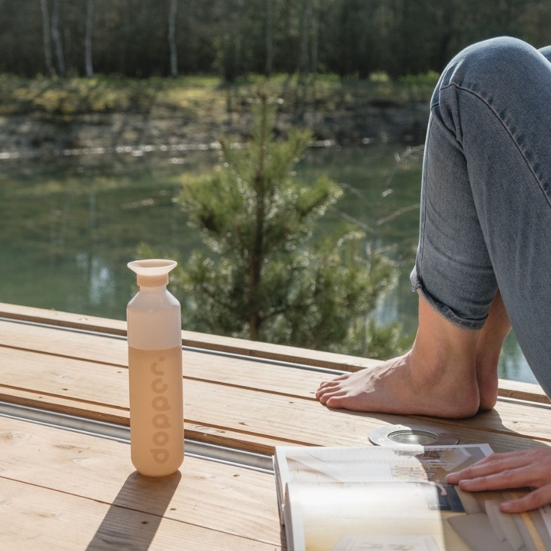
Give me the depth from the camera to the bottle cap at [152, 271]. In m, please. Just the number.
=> 1.372
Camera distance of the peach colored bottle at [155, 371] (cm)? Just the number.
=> 138.7
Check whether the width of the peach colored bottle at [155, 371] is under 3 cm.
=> Nope
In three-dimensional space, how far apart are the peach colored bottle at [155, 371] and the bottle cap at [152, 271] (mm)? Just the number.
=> 118
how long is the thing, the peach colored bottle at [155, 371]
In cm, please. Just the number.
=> 25.2
